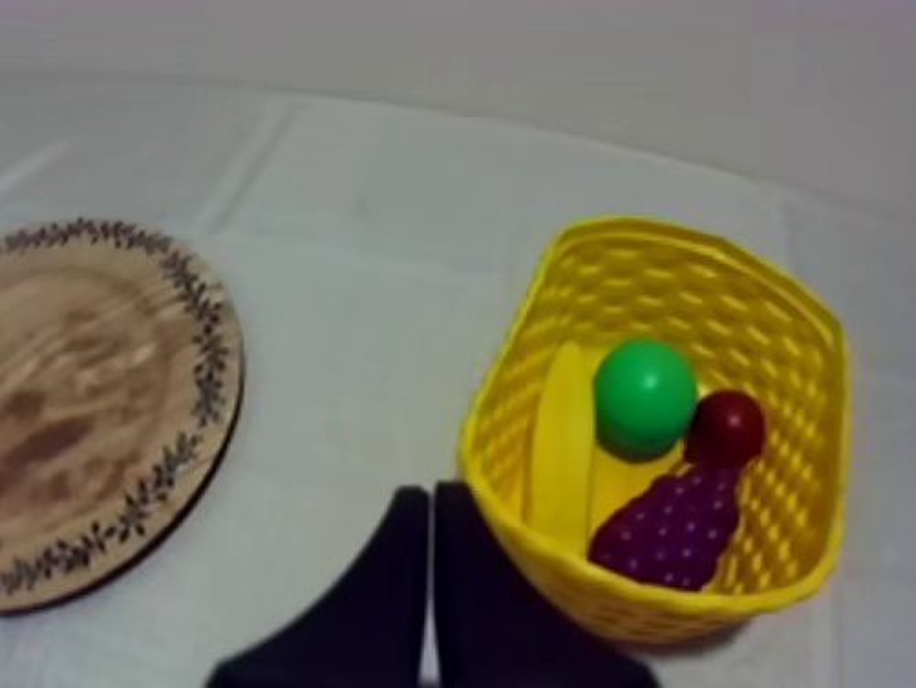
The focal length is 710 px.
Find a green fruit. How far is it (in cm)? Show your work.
Position in the image: (642, 397)
Edges: (645, 339), (645, 462)
Apparent size = 462 - 339 = 123 px
Actual size ~ 7.1 cm
Distance = focal length * actual size / apparent size = 710 * 7.1 / 123 = 41.0 cm
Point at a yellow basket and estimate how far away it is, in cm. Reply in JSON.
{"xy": [659, 257], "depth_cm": 39.3}
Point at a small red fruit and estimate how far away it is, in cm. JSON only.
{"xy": [726, 429], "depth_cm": 37.6}
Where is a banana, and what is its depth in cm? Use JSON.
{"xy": [564, 449], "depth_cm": 35.4}
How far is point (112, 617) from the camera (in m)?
0.314
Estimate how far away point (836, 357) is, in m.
0.345
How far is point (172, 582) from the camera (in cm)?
33.1
